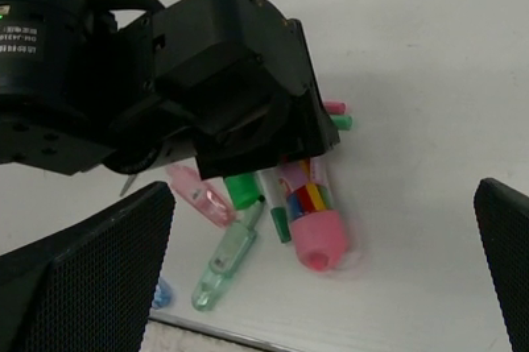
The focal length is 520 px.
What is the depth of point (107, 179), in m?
0.570
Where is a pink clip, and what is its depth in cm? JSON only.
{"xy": [187, 183], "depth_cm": 51.1}
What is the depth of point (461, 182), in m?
0.412
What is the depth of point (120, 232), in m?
0.110
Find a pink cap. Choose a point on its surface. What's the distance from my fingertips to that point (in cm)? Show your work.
Where the fingertips would meet: at (323, 174), depth: about 14.9 cm
Pink cap: at (319, 235), depth: about 40.2 cm
Forward = object depth - fingertip depth = 40.2 - 14.9 = 25.3 cm
Right of the fingertips: about -0.5 cm
Down from the fingertips: about 7.7 cm
Distance = sqrt(forward^2 + right^2 + down^2) = sqrt(25.3^2 + (-0.5)^2 + 7.7^2) = 26.5 cm
